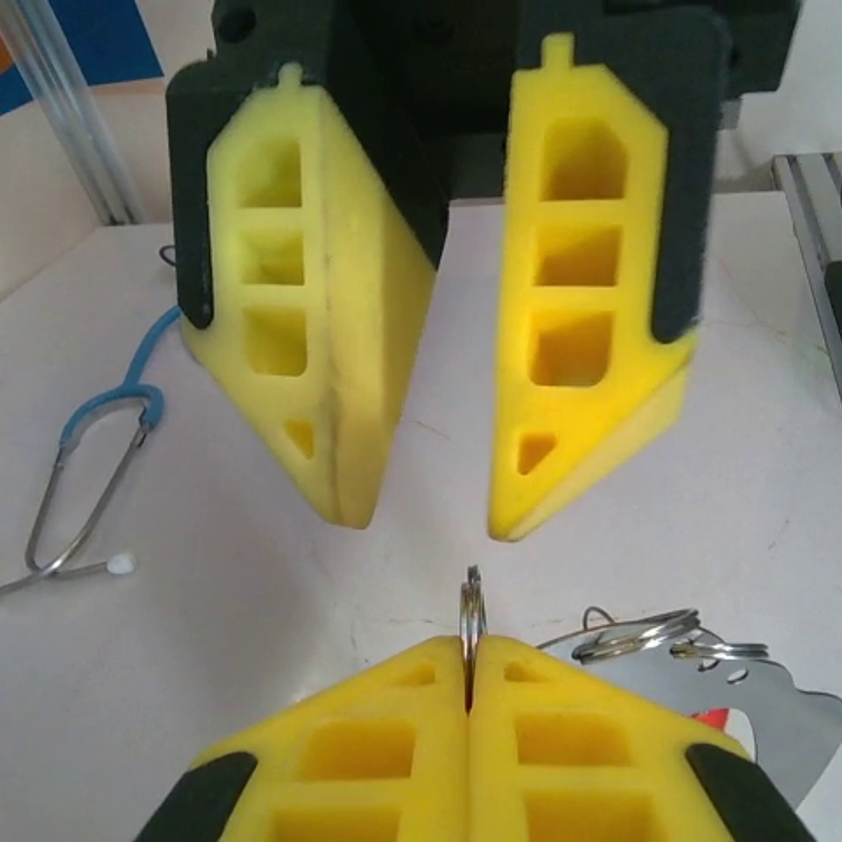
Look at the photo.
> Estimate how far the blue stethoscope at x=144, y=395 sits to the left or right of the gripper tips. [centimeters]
22.5 centimeters to the left
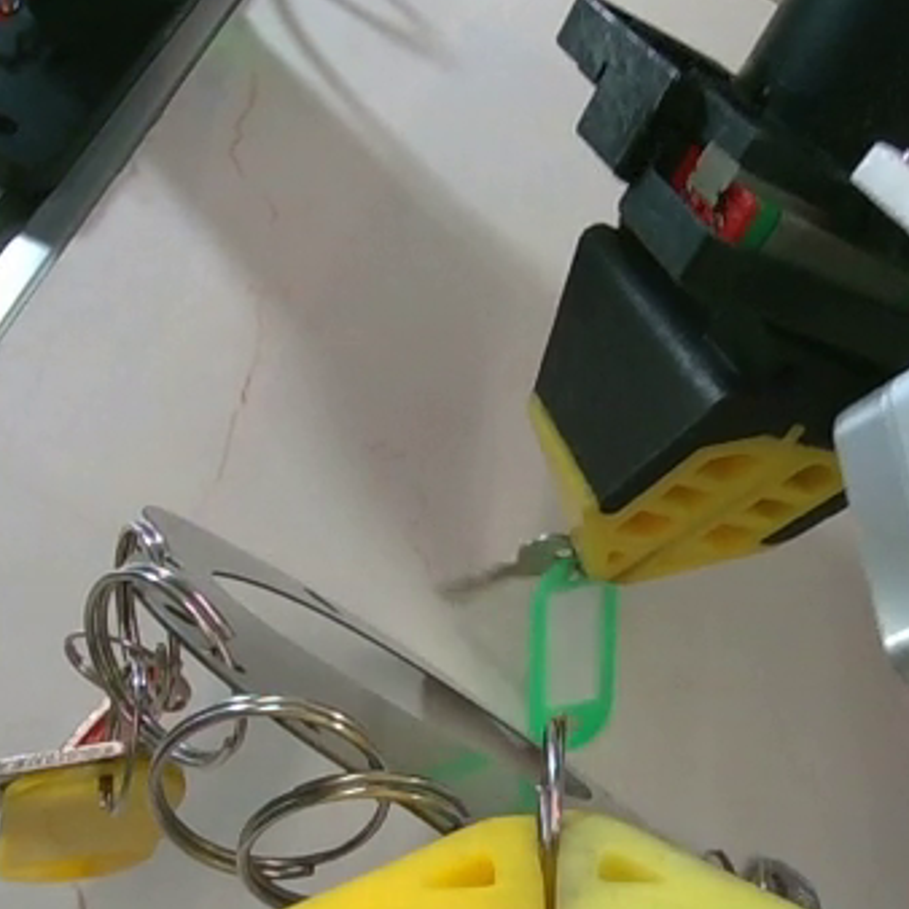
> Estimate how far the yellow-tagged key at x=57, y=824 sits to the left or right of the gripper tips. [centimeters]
6.5 centimeters to the left
